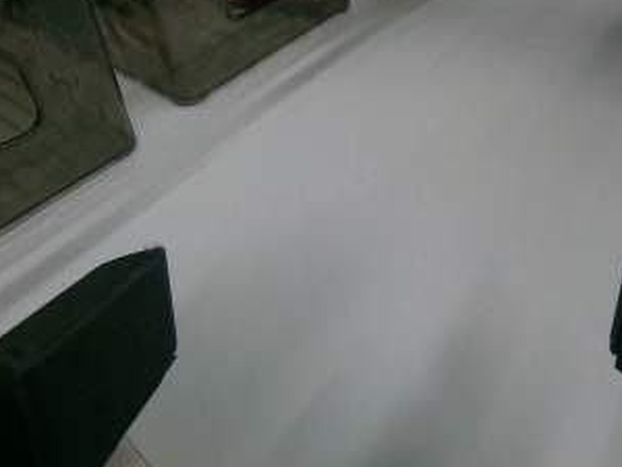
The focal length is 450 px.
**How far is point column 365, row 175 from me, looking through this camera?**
8.1 in.

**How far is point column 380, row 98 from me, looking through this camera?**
9.6 in.

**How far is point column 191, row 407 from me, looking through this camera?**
5.6 in.

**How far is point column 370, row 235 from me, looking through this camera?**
7.3 in.

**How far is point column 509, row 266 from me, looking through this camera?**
6.9 in.

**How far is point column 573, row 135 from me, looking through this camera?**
8.9 in.

